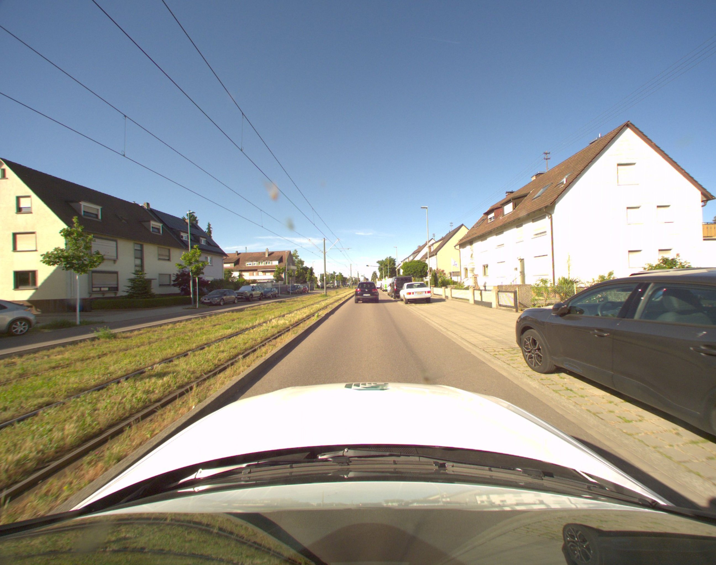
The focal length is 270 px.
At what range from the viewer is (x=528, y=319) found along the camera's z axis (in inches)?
172

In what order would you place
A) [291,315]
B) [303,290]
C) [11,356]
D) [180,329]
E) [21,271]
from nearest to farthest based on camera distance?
[11,356] → [180,329] → [291,315] → [21,271] → [303,290]

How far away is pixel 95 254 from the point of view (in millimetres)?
13188

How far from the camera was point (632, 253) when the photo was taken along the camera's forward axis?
16.8m

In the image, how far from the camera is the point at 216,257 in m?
40.5

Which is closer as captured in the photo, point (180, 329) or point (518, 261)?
point (180, 329)

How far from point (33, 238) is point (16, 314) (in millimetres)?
16778

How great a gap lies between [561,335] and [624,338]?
892 mm

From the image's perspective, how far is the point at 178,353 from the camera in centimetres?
634

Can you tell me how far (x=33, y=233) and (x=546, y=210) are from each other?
123ft

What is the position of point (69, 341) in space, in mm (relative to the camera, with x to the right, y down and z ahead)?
(-8405, 1731, 7678)

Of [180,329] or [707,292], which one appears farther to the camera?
[180,329]

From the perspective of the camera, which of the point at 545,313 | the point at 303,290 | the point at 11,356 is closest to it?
the point at 545,313

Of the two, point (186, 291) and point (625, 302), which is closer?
point (625, 302)

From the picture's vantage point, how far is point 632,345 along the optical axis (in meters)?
2.57

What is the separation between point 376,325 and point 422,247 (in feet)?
231

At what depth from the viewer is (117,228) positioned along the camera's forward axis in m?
25.0

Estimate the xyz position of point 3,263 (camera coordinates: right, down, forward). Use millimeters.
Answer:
(-27574, -1351, 20551)

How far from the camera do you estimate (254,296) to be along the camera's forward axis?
1197 inches

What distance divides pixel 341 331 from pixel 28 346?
8.92 meters

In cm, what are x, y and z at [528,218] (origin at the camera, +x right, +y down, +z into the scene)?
(1228, -455, 1994)

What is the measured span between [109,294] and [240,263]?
181 feet

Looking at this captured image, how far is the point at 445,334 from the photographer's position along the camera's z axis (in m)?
7.57
